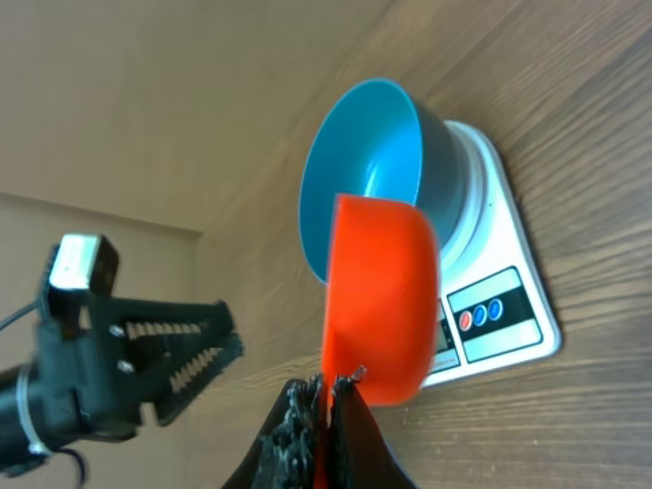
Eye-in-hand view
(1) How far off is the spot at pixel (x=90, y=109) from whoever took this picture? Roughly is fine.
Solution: ~25 inches.
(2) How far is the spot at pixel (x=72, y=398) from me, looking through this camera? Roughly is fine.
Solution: ~9 inches.
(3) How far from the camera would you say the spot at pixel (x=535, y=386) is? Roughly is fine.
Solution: ~12 inches.
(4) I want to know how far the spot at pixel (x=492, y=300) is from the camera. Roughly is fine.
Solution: ~13 inches.
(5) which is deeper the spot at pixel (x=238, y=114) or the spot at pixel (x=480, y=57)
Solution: The spot at pixel (x=238, y=114).
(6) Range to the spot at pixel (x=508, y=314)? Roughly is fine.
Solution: ~12 inches.
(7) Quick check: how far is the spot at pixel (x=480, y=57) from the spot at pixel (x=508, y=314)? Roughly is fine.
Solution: ~9 inches.
